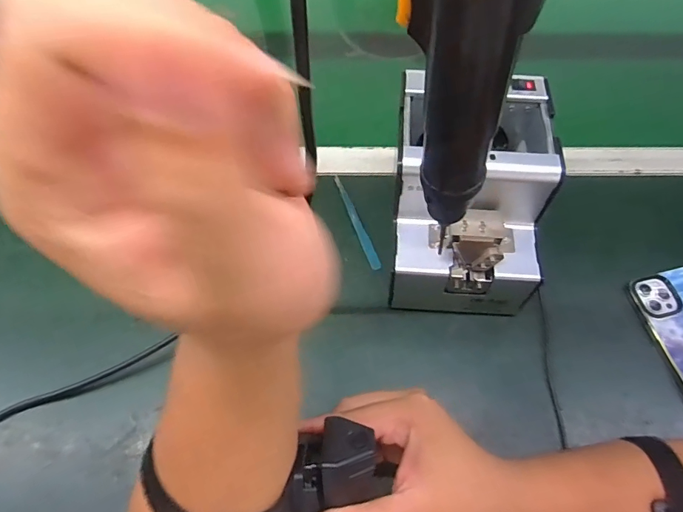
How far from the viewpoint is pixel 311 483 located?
234mm

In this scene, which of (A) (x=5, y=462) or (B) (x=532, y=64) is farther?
(B) (x=532, y=64)

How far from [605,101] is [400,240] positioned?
3.439 feet

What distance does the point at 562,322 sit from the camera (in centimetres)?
40.6

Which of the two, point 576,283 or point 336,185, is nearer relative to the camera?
point 576,283

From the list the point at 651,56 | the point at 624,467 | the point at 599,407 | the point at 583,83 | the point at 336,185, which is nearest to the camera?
the point at 624,467

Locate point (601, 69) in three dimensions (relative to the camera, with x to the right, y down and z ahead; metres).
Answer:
(0.661, -0.473, 1.049)

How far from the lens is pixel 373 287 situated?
43.5cm

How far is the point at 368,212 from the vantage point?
476 millimetres

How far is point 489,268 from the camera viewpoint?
13.97 inches

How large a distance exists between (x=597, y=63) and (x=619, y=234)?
78.5 cm

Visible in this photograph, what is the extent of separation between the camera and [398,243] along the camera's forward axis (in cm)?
37.2

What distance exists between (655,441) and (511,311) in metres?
0.147

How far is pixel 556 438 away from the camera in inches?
14.02

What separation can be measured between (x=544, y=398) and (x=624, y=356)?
89mm

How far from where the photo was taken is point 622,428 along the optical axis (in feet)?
1.182

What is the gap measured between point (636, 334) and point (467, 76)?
36.1cm

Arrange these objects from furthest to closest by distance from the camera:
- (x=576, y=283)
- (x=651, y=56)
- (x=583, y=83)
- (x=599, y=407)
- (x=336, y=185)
(x=583, y=83) > (x=651, y=56) > (x=336, y=185) > (x=576, y=283) > (x=599, y=407)

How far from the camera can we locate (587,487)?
0.263 m

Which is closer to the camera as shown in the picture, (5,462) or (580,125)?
(5,462)

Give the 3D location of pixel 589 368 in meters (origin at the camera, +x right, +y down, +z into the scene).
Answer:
(0.229, 0.104, 0.383)

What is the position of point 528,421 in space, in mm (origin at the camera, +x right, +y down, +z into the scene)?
(165, 146, 369)

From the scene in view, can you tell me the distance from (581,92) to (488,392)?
108.8 centimetres
